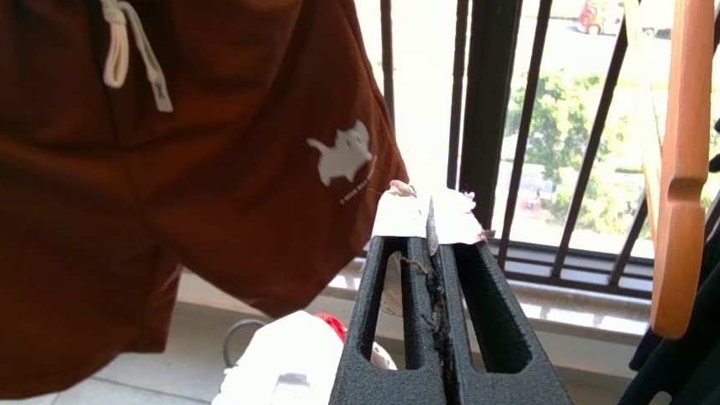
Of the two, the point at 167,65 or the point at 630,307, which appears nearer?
the point at 167,65

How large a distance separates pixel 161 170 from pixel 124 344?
11.84 inches

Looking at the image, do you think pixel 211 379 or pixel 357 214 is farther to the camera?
pixel 211 379

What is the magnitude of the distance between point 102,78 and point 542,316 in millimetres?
1095

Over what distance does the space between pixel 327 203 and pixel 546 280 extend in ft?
2.882

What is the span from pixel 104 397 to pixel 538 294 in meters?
1.236

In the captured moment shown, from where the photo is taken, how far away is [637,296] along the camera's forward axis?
4.010 ft

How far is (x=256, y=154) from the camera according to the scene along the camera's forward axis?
1.770ft

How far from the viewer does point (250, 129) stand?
526 mm

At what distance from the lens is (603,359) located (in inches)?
50.10

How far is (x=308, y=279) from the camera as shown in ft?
1.924

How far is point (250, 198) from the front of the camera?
0.554 meters

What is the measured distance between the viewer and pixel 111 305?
671mm

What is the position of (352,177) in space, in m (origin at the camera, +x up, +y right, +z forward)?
(0.025, -0.007, 0.554)

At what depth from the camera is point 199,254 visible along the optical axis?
56.2 cm

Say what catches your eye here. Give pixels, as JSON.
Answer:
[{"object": "small round laundry basket", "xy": [232, 339]}]

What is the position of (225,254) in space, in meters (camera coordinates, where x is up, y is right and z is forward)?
(-0.054, -0.137, 0.564)
